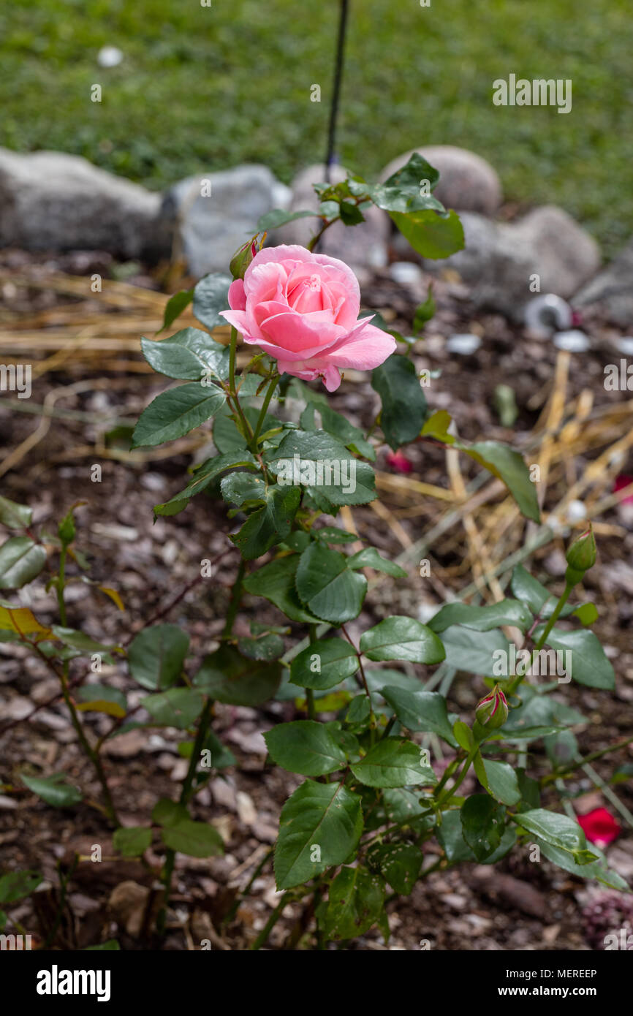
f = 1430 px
I'm curious how long the green leaf at pixel (316, 832) is.
Options: 3.9 centimeters | 6.2 centimeters
Answer: 6.2 centimeters
So how far is the green leaf at pixel (316, 832) from the pink petal at pixel (362, 349)?
Options: 24.8 centimeters | 12.8 centimeters | 47.9 centimeters
Answer: 24.8 centimeters
Tell me if the pink rose bloom is wider than 6 centimeters.
Options: Yes | No
Answer: Yes
Please work out how wide the thorny stem at pixel (72, 705) is. [cm]
Answer: 0.4 centimeters
What gripper opening do I need for the green leaf at pixel (316, 832)?
Options: 4.2 centimeters | 2.8 centimeters
Answer: 4.2 centimeters
What distance is the thorny stem at pixel (72, 705) from the camera at?
Options: 44.6 centimeters | 89.6 centimeters
Answer: 89.6 centimeters
